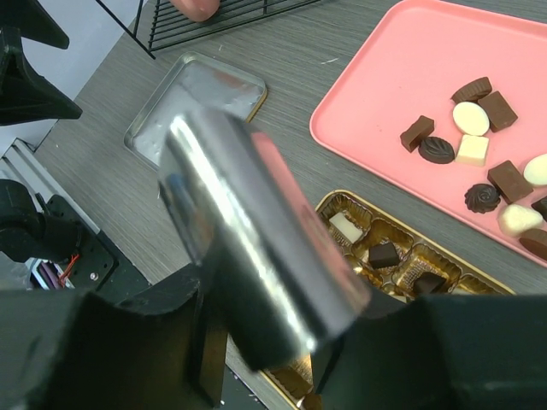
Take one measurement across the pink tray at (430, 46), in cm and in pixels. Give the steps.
Physical size ≈ 21.8 cm
Edge pixels: (424, 200), (522, 20)
Apparent size = √((522 - 424)² + (200 - 20)²) = 205 px
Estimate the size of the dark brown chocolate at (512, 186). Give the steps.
Physical size ≈ 3.5 cm
Edge pixels: (496, 166), (522, 197)
Apparent size = √((522 - 496)² + (197 - 166)²) = 40 px
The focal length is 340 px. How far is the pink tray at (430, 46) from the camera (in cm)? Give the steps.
Distance from the camera = focal length × physical size / apparent size = 340 × 21.8 / 205 = 36.2 cm
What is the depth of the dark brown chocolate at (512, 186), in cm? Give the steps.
Distance from the camera = focal length × physical size / apparent size = 340 × 3.5 / 40 = 29.8 cm
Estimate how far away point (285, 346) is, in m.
0.073
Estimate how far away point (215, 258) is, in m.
0.085
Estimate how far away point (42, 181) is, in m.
0.586
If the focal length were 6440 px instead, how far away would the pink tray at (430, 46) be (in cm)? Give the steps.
Distance from the camera = focal length × physical size / apparent size = 6440 × 21.8 / 205 = 684.8 cm
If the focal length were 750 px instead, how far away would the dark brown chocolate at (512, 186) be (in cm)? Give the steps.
Distance from the camera = focal length × physical size / apparent size = 750 × 3.5 / 40 = 65.6 cm
